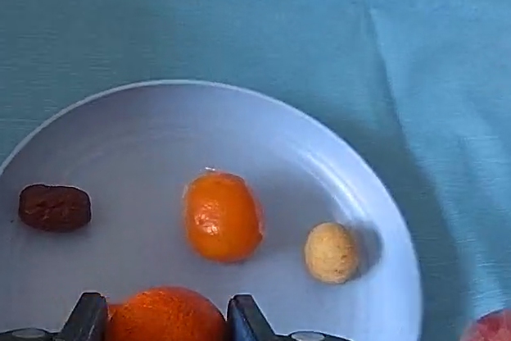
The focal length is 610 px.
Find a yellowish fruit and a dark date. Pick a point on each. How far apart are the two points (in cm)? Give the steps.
Yellowish fruit: pixel (332, 255), depth ≈ 26.8 cm
Dark date: pixel (58, 210), depth ≈ 26.4 cm
Gap across the image ≈ 12.4 cm
Depth gap = 26.8 − 26.4 = 0.4 cm
Straight-line distance = √(gap across the image² + depth gap²) = √(12.4² + 0.4²) = 12.4 cm
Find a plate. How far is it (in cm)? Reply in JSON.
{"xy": [131, 143], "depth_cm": 29.8}
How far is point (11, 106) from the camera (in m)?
0.311
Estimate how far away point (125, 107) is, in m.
0.299
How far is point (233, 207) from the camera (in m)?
0.263
